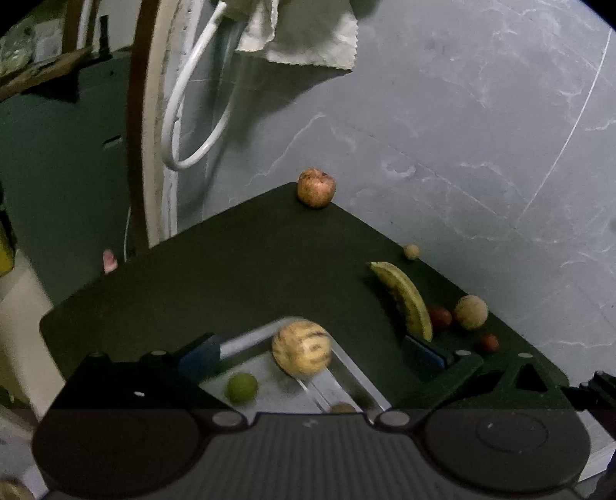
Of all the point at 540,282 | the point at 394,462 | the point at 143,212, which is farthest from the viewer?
the point at 143,212

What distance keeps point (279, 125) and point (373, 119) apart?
0.185 m

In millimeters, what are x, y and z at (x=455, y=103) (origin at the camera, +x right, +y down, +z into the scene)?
(204, -231, 318)

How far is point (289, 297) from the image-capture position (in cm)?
32.9

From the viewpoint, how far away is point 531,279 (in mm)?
369

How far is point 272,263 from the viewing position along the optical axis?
1.174 feet

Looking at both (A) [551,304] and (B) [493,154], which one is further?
(A) [551,304]

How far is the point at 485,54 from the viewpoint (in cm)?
25.2

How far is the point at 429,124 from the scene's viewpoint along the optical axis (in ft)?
1.167

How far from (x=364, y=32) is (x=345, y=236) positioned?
1.103 ft

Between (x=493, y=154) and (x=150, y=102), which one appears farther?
(x=150, y=102)

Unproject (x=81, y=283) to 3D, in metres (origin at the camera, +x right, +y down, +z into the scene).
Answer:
(-0.927, 0.068, 0.873)

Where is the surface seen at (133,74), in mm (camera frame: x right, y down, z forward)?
(-380, -409, 414)

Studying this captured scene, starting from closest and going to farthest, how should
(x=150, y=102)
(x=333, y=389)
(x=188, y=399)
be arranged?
(x=188, y=399) → (x=333, y=389) → (x=150, y=102)

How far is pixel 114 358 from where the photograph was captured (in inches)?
8.16

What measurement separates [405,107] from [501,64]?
0.168m

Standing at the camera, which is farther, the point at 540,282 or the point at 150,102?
the point at 150,102

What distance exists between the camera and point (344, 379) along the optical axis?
26.5 cm

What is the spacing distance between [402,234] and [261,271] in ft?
0.849

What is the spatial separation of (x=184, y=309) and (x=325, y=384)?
0.161 metres

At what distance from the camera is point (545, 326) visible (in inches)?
15.01

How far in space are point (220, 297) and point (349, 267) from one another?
185mm

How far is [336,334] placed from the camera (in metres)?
0.312
